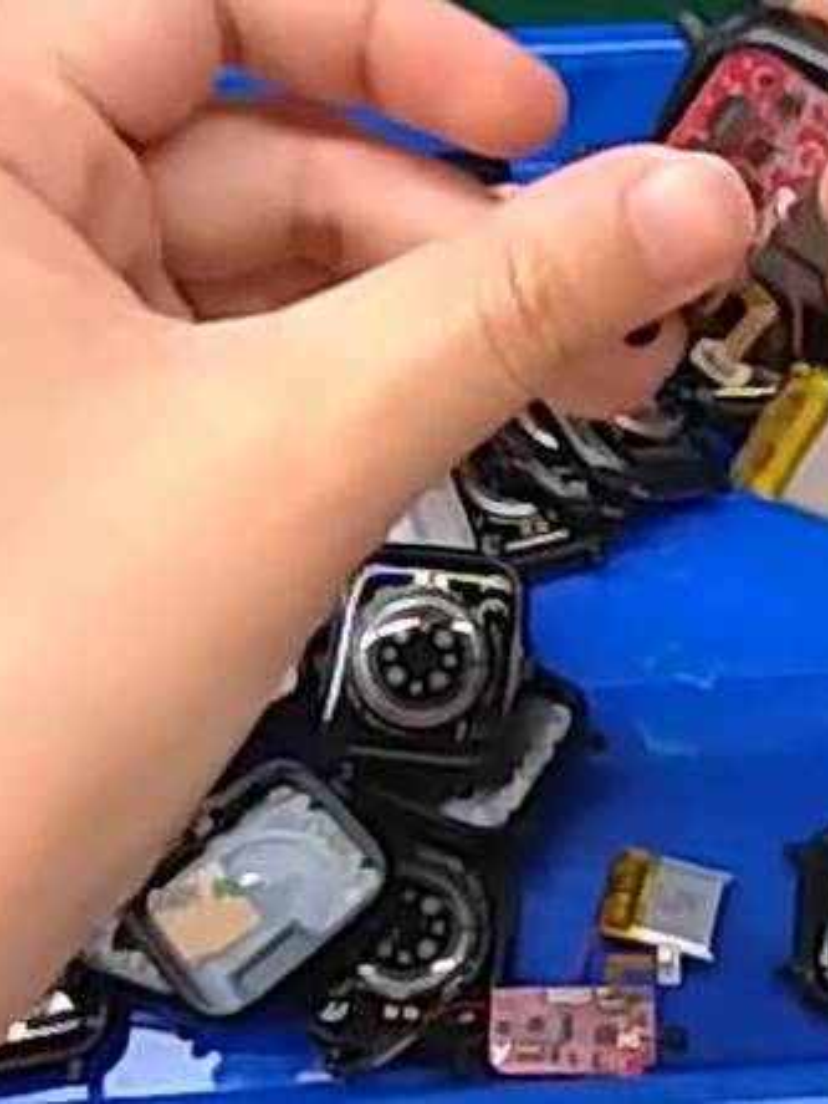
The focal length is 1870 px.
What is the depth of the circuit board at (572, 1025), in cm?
31.8
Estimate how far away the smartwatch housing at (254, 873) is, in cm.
32.8
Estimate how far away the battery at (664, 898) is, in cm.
33.5
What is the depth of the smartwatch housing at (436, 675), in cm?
34.1
